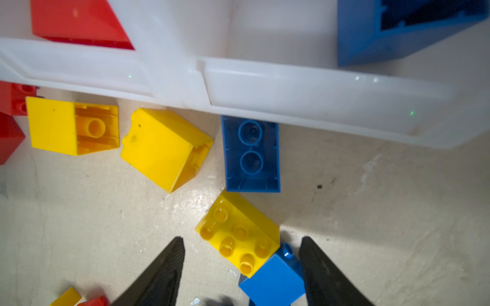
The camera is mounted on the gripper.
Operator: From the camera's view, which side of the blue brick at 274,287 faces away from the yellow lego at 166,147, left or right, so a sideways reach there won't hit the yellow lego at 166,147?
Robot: right
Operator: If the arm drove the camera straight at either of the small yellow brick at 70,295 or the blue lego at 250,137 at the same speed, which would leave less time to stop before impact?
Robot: the blue lego
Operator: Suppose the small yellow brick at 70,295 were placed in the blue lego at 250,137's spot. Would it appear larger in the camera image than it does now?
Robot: yes
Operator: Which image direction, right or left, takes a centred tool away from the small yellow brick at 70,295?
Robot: right
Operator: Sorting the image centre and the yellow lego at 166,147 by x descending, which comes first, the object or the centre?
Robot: the centre
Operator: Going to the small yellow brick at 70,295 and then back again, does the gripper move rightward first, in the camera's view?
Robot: no
